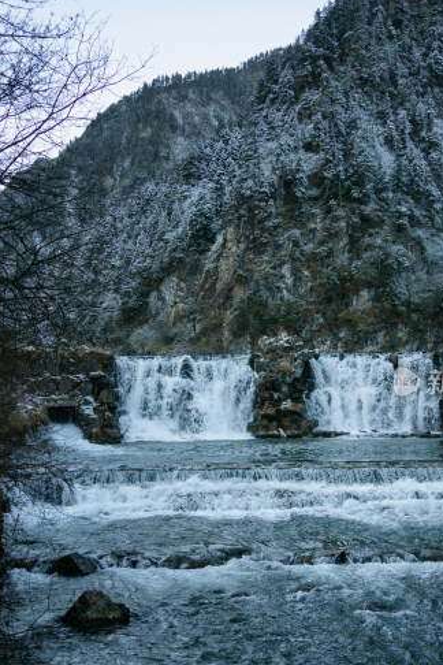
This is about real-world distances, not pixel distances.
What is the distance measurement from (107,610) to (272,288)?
43944mm

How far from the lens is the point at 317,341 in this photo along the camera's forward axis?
46588 millimetres

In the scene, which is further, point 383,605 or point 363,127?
point 363,127

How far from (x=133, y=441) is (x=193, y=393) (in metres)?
4.19

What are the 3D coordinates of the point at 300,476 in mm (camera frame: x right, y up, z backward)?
(1942, -3561, -14446)

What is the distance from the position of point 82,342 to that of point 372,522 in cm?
739

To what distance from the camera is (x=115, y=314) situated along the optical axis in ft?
199

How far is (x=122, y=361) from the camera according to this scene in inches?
1189

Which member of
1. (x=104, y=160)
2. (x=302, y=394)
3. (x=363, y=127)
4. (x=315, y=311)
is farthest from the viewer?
(x=363, y=127)

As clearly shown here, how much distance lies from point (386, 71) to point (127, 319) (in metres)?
37.4

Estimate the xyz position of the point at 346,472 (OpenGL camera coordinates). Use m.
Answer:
(3.09, -3.46, -14.42)

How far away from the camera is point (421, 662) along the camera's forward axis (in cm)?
570

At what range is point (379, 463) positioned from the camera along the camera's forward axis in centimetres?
1594

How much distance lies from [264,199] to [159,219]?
19.1m

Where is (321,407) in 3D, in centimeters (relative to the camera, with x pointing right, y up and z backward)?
(490, -365, -2877)

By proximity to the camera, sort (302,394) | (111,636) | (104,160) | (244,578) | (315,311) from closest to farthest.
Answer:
(104,160), (111,636), (244,578), (302,394), (315,311)

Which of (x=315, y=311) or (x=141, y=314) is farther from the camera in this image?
(x=141, y=314)

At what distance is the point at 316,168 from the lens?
53.9 meters

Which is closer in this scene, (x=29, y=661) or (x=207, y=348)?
(x=29, y=661)

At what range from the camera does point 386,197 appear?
170ft

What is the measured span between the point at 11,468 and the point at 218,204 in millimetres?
59598

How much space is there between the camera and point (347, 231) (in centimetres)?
4973

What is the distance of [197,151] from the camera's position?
7377 centimetres
